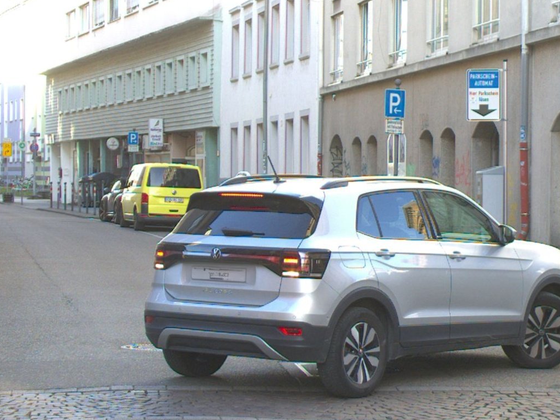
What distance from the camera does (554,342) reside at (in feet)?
50.4

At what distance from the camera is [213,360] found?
47.3 ft

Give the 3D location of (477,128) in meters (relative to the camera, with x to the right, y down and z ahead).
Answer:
(3.27, -1.35, 31.18)

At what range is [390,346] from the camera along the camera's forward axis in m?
13.7

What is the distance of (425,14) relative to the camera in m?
35.2

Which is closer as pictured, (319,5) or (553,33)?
(553,33)

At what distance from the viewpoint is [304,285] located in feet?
43.5

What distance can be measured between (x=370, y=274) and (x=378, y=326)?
43 centimetres

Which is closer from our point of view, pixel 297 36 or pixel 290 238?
pixel 290 238

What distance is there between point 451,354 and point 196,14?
5249 cm

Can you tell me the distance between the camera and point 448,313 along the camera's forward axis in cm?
1412

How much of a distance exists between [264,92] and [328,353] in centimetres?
4268

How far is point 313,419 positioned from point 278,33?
137 feet

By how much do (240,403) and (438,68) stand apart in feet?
70.2

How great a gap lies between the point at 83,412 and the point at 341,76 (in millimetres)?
32173

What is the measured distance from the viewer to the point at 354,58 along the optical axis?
1709 inches

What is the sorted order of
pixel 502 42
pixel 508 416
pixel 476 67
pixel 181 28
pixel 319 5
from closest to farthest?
pixel 508 416 < pixel 502 42 < pixel 476 67 < pixel 319 5 < pixel 181 28

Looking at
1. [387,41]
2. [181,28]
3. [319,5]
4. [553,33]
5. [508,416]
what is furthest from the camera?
[181,28]

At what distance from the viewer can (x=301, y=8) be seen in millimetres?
49996

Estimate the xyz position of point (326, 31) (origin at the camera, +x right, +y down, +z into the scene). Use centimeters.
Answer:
(117, -444, 4739)

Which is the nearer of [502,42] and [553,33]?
[553,33]

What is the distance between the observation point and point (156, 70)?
7240 centimetres

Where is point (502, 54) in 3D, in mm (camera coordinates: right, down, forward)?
(3493, -2418, 29550)
